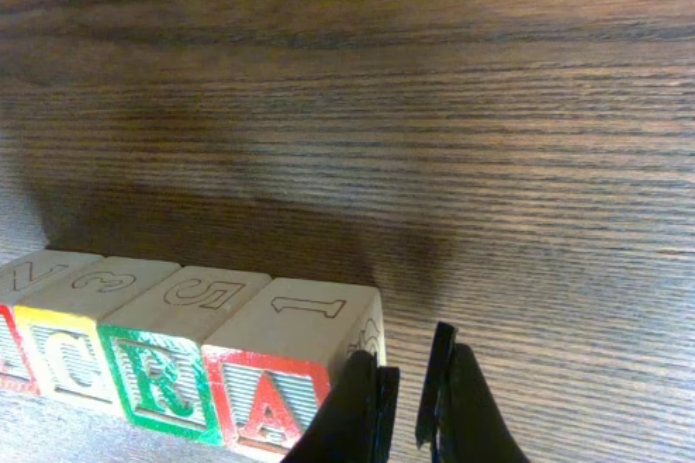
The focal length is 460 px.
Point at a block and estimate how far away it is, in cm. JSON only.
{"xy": [154, 334], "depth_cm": 10.0}
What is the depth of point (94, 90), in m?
0.122
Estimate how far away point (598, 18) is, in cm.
7.9
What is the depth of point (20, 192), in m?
0.147
